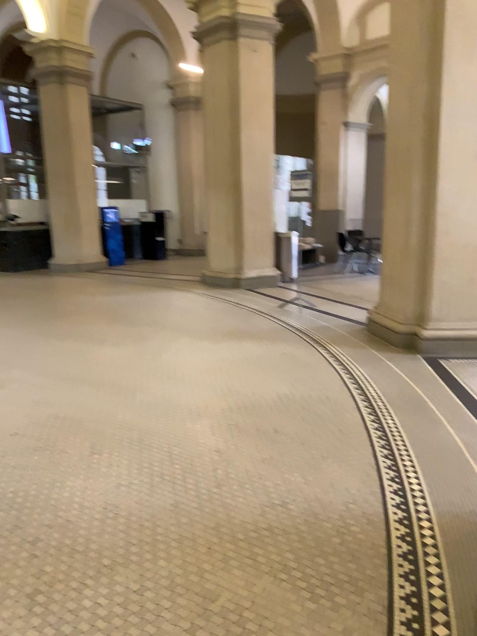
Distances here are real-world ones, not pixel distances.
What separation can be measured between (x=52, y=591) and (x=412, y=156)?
14.6ft

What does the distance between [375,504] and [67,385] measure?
2.63 meters

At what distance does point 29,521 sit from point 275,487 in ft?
3.80

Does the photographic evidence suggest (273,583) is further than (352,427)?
No

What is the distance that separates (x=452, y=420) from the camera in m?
3.39

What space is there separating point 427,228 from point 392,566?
3.43 meters

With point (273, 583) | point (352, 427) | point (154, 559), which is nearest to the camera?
point (273, 583)

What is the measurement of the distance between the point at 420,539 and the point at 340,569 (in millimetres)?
399

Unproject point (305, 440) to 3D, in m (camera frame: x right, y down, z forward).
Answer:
(0.39, 0.74, 3.16)

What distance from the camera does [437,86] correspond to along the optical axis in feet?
14.9

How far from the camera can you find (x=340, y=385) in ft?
13.4

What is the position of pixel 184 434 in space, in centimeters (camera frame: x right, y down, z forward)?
(-34, 73, 326)

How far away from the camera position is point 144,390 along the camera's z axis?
4031 millimetres

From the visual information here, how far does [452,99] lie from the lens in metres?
4.54

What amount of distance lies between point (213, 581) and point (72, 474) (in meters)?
1.13

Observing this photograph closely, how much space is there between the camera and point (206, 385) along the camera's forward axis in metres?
4.12

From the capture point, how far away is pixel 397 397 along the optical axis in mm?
3795

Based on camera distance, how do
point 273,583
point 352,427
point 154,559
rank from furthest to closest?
1. point 352,427
2. point 154,559
3. point 273,583

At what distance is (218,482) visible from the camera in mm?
2709

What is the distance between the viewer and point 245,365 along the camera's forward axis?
4.58m

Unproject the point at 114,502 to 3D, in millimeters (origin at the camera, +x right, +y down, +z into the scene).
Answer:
(-600, 890, 2539)

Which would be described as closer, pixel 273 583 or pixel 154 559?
pixel 273 583
